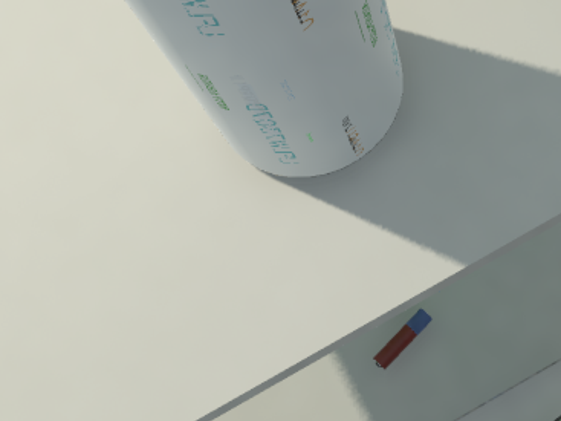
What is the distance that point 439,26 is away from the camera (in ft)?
1.042

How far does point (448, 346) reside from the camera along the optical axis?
0.578m

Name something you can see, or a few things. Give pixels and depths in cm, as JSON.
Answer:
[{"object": "battery", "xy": [402, 339], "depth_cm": 57.6}]

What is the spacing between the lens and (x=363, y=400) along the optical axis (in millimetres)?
580

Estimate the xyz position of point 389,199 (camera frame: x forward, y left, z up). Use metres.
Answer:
(0.301, -0.036, 0.004)

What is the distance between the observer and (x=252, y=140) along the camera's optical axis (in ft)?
0.925

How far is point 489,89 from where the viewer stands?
30.5cm

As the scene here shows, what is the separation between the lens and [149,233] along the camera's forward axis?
0.318m

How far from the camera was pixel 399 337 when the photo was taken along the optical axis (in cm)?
57.7

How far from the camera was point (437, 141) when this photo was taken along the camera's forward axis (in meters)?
0.304
